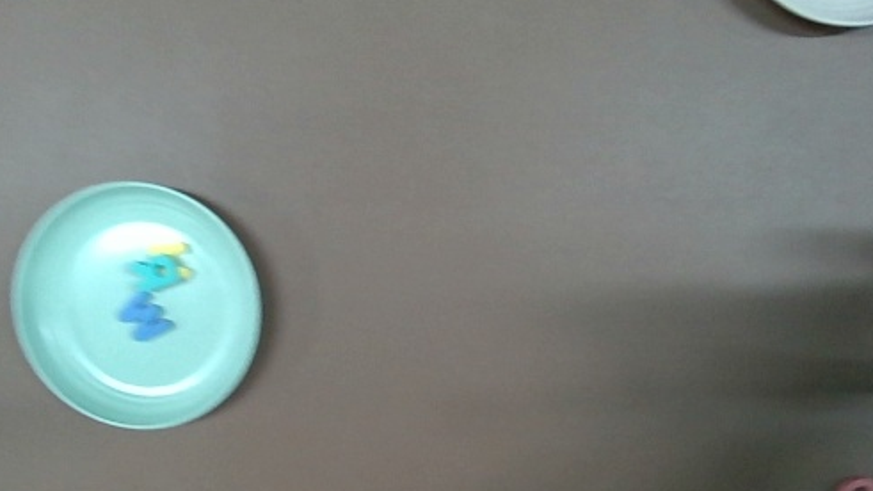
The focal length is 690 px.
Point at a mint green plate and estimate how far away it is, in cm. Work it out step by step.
Position in the image: (137, 301)
Edges: (11, 305), (260, 305)
Apparent size = 260 - 11 = 249 px
Real size: about 20.2 cm
Depth = focal length * real size / apparent size = 690 * 20.2 / 249 = 56.0 cm
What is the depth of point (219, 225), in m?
0.535
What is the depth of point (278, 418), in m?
0.588
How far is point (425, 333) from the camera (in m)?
0.571
